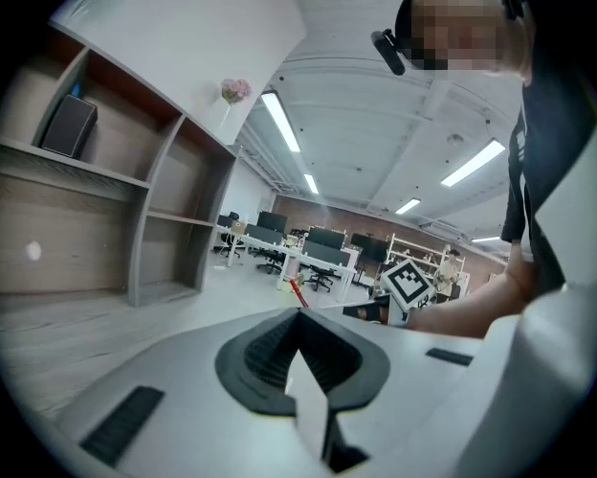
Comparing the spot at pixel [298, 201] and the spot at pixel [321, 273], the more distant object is the spot at pixel [298, 201].
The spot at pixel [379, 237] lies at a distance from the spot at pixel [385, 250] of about 1.4 feet.
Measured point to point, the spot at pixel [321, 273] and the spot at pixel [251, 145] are 10.8 feet apart.
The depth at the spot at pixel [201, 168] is 1.5 feet.
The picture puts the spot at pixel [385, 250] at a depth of 12.9 feet.
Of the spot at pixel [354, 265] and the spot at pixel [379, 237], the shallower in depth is the spot at pixel [354, 265].
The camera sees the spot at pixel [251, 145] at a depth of 9.2 feet.
